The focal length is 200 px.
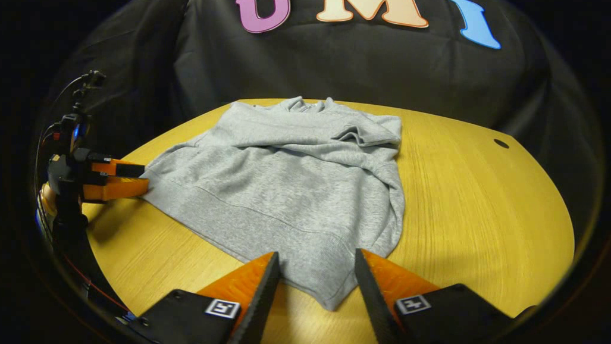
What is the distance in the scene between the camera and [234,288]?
83mm

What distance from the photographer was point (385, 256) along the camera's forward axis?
143mm

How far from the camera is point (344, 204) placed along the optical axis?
197mm

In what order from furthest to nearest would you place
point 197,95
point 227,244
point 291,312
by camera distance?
1. point 197,95
2. point 227,244
3. point 291,312

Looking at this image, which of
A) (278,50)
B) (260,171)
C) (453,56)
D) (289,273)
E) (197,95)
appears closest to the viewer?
(289,273)

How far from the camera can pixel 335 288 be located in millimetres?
121

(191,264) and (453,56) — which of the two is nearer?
(191,264)

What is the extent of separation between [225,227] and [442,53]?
722 mm

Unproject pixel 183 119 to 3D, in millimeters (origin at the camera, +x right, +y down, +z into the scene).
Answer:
(-675, -327, 858)

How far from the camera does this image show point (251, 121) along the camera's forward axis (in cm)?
37.8

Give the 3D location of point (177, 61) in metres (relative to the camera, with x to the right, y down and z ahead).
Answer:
(-0.655, -0.627, 0.627)

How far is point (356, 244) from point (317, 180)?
4.24 inches

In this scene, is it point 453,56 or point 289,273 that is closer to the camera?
point 289,273

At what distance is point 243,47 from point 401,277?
888mm

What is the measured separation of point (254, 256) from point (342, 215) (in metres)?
0.096

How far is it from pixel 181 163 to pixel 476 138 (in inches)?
27.17

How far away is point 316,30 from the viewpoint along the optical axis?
0.475 m

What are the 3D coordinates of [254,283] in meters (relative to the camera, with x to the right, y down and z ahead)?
(-0.031, 0.074, 0.091)

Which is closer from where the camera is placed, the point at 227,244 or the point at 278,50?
the point at 227,244

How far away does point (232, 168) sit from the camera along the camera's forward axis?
10.74 inches

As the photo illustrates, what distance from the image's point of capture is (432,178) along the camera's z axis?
0.234m

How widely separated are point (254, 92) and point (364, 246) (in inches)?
30.66

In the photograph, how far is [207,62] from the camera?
69.2 centimetres
